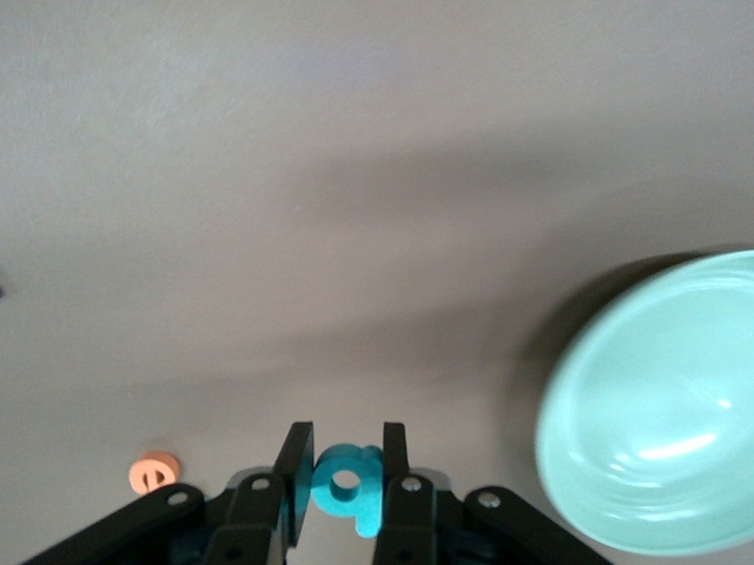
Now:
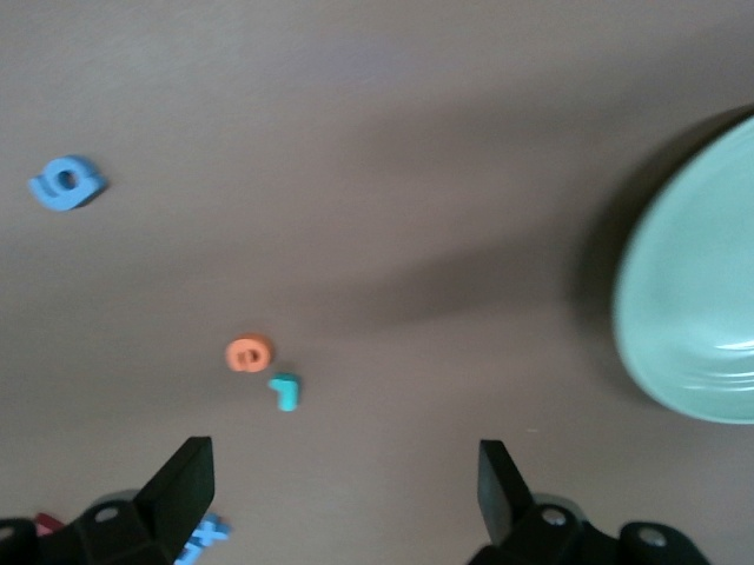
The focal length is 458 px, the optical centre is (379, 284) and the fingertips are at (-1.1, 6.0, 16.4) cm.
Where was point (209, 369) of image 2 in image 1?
[110, 488]
